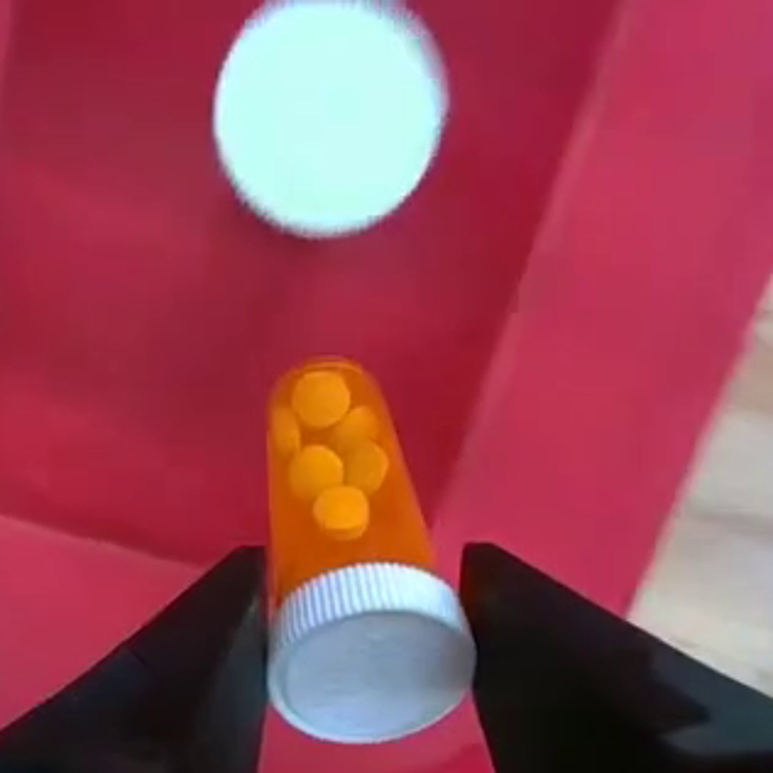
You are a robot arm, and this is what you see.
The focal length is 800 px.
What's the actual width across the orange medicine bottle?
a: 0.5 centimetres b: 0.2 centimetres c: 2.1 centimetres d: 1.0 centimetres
c
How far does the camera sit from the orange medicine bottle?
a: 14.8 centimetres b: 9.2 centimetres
b
